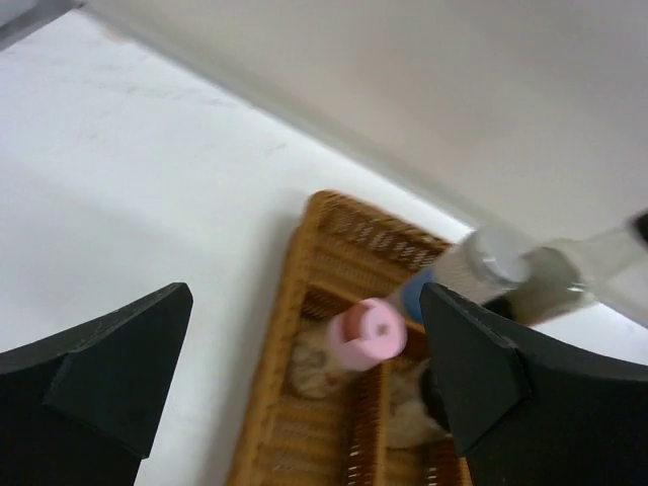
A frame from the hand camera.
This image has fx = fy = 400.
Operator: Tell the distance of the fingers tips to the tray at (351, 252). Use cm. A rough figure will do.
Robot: 32 cm.
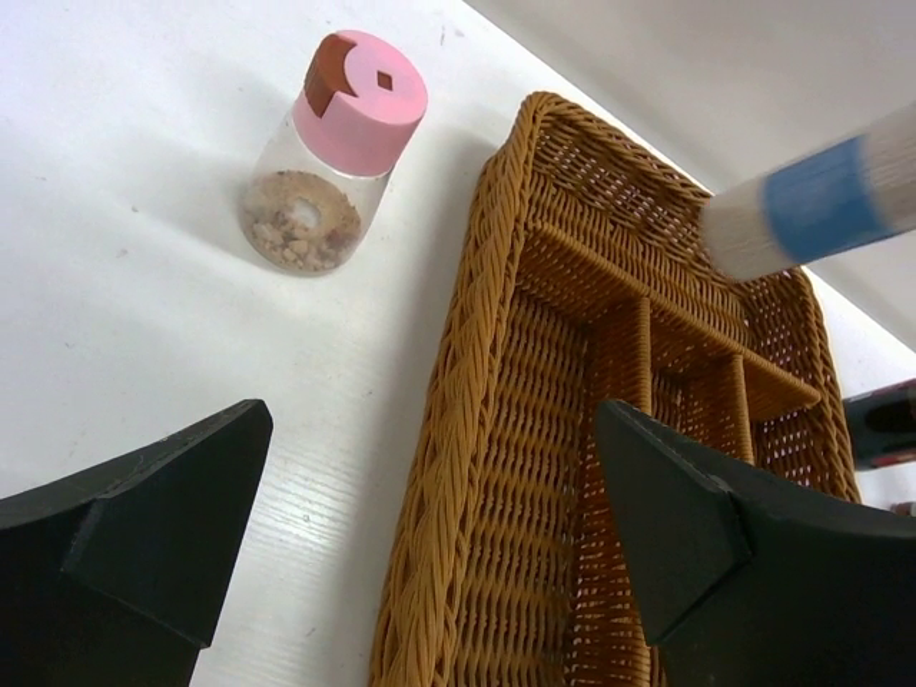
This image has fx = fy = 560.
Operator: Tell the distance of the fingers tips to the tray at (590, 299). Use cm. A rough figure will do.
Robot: 22 cm.
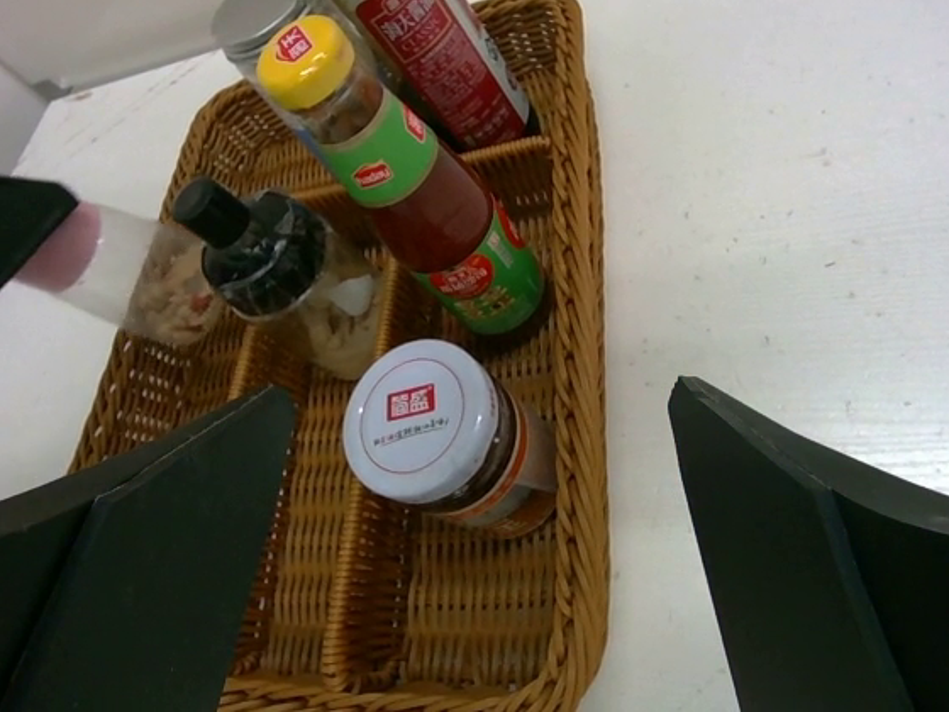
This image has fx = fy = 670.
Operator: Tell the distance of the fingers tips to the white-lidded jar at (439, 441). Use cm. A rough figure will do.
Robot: 9 cm.
